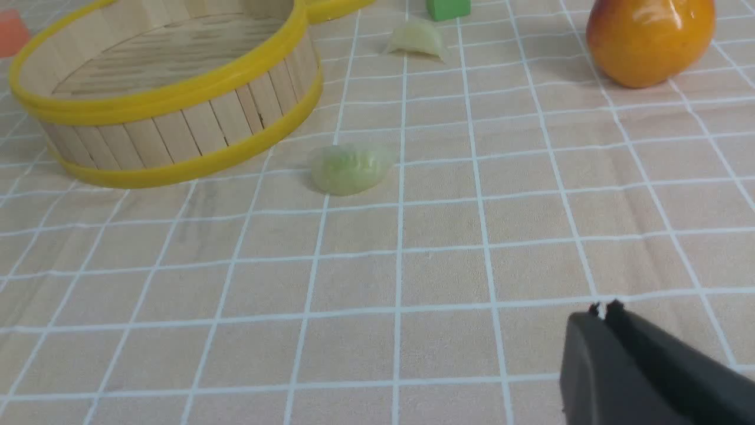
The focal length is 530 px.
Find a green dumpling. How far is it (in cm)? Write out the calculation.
Location: (350, 166)
Edges: (311, 172), (392, 166)
Apparent size = sqrt((392 - 311)**2 + (172 - 166)**2) = 81 px
Real size ~ 5.4 cm
Depth = focal length * real size / apparent size = 530 * 5.4 / 81 = 35.3 cm
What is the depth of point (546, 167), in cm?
33.3
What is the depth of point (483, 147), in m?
0.36
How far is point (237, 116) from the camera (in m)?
0.36
